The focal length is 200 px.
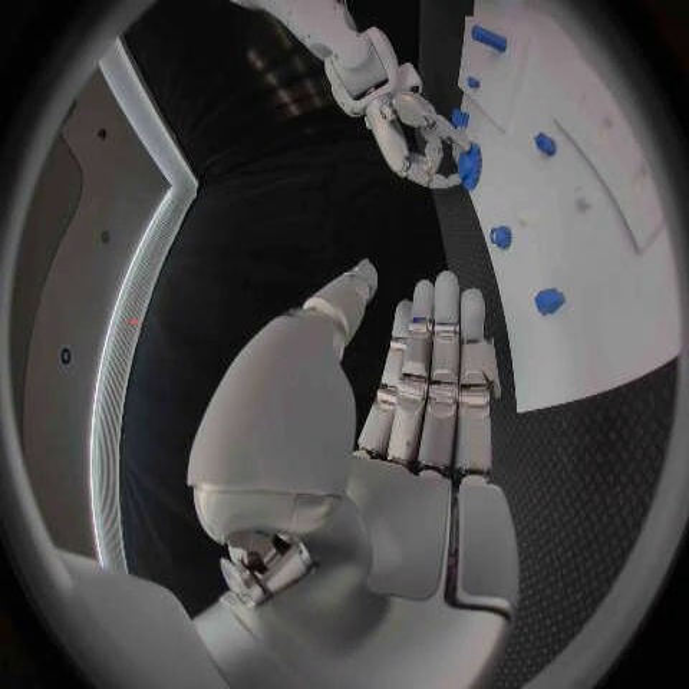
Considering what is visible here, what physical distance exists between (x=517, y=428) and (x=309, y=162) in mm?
1429

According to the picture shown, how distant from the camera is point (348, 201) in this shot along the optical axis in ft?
2.880

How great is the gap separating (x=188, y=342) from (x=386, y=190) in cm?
117.4

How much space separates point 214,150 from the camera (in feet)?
3.511

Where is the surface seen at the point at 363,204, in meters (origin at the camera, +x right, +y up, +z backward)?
(0.076, 0.540, -0.854)

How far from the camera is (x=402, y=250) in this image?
738 mm

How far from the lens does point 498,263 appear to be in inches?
7.53

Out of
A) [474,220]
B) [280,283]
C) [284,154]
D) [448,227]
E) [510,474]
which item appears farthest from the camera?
[284,154]

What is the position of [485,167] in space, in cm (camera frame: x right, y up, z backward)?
(18.4, 19.0, -18.2)

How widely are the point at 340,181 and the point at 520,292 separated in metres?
1.051

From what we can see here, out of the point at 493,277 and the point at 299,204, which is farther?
the point at 299,204

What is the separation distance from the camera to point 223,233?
3.301 ft

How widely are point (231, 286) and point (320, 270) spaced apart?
47.6cm

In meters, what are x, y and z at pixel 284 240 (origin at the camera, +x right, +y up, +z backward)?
(-0.313, 0.416, -0.899)

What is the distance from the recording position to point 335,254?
804mm

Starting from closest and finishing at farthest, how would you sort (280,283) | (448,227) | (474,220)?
1. (474,220)
2. (448,227)
3. (280,283)

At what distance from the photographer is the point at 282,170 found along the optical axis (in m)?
1.091

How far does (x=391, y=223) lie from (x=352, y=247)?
196 millimetres

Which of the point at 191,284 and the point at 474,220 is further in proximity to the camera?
the point at 191,284

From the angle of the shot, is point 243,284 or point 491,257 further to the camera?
point 243,284

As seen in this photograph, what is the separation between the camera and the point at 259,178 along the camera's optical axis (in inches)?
43.83

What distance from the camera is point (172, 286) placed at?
93.3 cm

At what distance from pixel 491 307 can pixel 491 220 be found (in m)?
0.092
